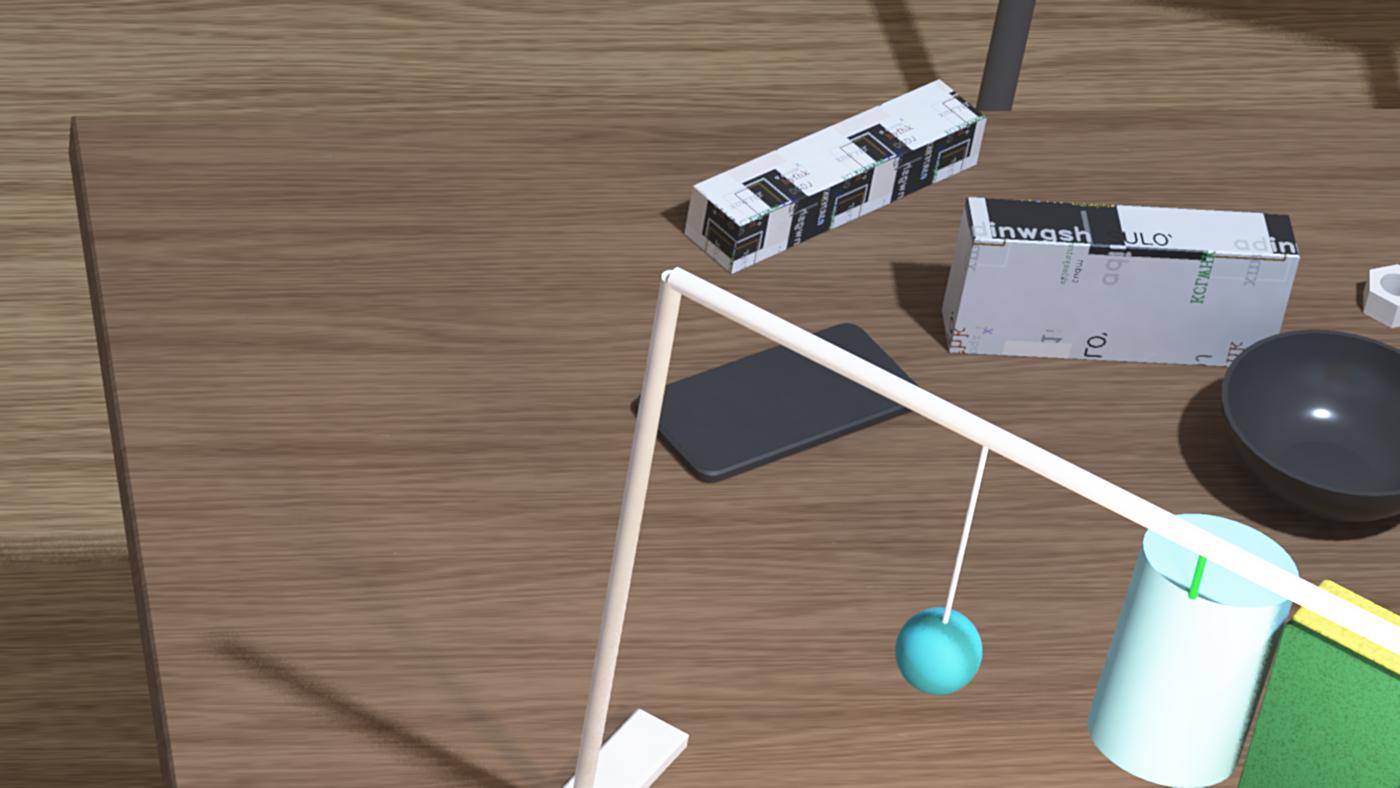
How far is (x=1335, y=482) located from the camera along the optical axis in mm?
2924

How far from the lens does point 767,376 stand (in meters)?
2.919

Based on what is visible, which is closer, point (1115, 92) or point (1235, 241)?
point (1235, 241)

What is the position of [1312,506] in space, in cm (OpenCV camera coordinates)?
(32.6, 6.0, 286.6)

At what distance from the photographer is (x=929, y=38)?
14.579 feet

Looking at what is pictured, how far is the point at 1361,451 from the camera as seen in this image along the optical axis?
2.946 m

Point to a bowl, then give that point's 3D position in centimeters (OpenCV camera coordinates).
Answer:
(1318, 422), at (34.0, 1.6, 295.6)

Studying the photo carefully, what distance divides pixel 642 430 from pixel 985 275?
0.495 meters

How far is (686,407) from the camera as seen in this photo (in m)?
2.890

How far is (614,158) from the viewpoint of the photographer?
10.028 ft

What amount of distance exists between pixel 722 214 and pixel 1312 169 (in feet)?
1.251

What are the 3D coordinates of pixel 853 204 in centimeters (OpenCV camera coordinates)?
(8.7, -10.7, 303.4)

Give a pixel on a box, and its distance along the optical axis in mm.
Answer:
[1116, 281], 2943 mm

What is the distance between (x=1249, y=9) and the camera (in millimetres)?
4537

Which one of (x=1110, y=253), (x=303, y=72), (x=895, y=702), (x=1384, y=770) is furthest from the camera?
(x=303, y=72)

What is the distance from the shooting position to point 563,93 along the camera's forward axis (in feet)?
14.175

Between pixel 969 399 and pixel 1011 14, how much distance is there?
1249 millimetres

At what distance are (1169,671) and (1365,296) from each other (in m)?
0.711
